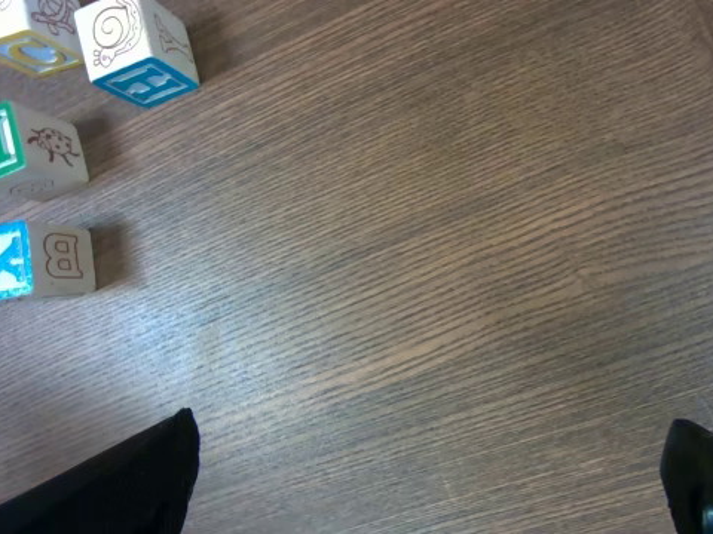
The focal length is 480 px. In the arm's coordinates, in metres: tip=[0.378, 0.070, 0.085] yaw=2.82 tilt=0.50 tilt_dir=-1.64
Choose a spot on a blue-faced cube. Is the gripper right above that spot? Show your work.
Blue-faced cube: at (132, 36)
Where the gripper would land: (465, 367)
Gap right in the picture ≈ -0.129 m
Gap up in the picture ≈ 0.129 m
Picture right, in the arm's axes = (cos(yaw), sin(yaw)) = (cos(2.82), sin(2.82)) = (-0.949, 0.316)
Picture up, in the arm's axes = (-sin(yaw), cos(yaw)) = (-0.316, -0.949)
Move = gap right × picture right + gap up × picture up = -0.129 × (-0.949, 0.316) + 0.129 × (-0.316, -0.949) = (0.082, -0.163) m
Target = tip + move = (0.378, 0.070) + (0.082, -0.163) = (0.460, -0.093) m
Distance to move = √(0.082² + (-0.163)²) = 0.182 m
Lined up (within 0.02 m)? 0.182 ≥ 0.02, so no
